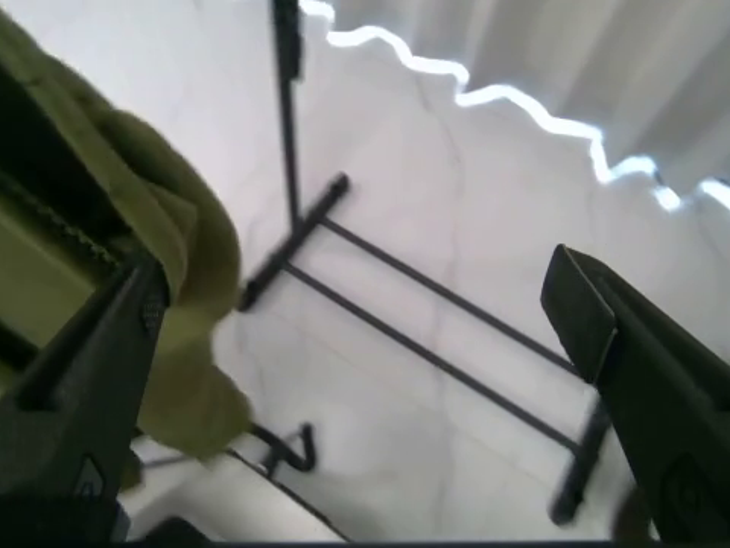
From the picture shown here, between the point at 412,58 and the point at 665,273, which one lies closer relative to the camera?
the point at 665,273

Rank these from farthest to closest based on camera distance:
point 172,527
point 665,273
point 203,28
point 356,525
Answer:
point 203,28
point 665,273
point 356,525
point 172,527

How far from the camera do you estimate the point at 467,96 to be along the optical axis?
1.366 meters

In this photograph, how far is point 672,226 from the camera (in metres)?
1.248

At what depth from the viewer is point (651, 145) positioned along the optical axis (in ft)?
4.066

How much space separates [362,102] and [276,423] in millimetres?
867

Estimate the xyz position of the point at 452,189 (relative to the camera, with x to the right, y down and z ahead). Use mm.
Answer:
(211, -208, 1230)

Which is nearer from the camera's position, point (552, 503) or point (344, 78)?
point (552, 503)

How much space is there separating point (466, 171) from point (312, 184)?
0.389m

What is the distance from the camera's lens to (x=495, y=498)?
916mm

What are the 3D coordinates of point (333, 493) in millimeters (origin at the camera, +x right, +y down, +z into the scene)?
(-58, 400, 889)

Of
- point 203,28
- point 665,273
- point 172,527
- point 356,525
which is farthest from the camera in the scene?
point 203,28

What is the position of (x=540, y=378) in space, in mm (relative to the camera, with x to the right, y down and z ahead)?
(354, 212, 1027)

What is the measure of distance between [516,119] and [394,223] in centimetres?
48.5

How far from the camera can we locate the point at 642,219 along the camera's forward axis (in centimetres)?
124.5

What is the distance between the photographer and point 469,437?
3.152 ft

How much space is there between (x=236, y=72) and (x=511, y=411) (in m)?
1.112

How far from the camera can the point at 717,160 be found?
1.167m

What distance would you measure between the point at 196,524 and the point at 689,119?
1280 millimetres

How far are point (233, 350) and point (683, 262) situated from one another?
41.39 inches

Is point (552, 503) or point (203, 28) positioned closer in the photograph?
point (552, 503)

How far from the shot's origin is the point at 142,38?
1.372 metres

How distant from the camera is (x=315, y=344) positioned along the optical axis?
1.010 meters
